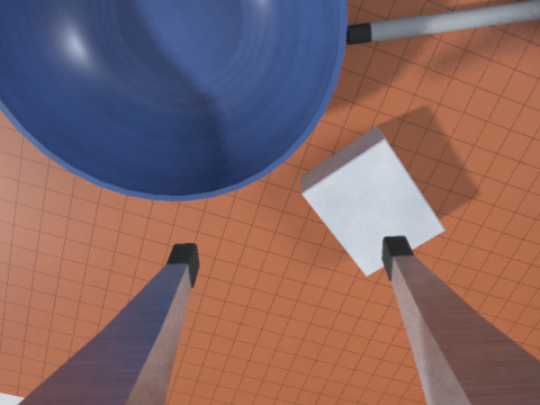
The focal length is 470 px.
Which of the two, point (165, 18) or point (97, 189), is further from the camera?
point (97, 189)

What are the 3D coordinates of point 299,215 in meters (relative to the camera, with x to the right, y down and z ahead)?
(0.019, 0.008, 0.289)

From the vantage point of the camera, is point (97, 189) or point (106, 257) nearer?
point (97, 189)

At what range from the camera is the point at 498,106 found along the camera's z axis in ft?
0.84

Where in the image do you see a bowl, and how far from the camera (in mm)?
(160, 84), 253 mm

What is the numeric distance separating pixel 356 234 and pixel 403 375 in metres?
0.14

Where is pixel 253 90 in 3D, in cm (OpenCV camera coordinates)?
(-0.8, -5.8, 24.6)

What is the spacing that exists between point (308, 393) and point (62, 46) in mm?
282

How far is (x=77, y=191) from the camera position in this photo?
0.941ft

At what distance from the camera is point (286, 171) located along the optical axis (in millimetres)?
277

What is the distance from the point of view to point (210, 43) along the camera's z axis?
0.799ft

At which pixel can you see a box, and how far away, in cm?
(369, 199), 25.6 cm

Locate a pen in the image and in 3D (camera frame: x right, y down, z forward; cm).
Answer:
(457,20), at (9.4, -9.1, 22.9)

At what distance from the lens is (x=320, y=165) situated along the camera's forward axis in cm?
27.0

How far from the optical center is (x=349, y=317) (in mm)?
323

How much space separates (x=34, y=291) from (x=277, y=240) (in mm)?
164

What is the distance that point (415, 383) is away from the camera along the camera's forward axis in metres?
0.35

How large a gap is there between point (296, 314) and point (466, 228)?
12.6 centimetres

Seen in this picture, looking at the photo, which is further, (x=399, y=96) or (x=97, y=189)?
(x=97, y=189)

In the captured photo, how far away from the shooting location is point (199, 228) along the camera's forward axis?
0.969 ft
